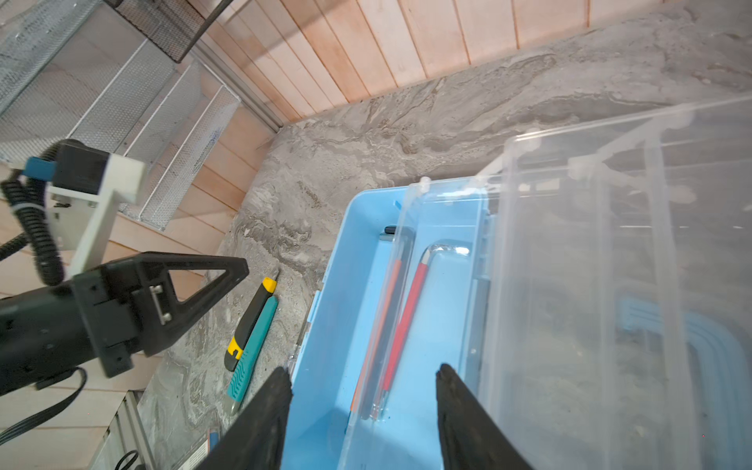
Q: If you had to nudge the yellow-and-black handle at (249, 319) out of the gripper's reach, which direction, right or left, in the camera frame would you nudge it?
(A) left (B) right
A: A
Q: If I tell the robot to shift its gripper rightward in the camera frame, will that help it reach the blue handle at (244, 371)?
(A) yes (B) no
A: B
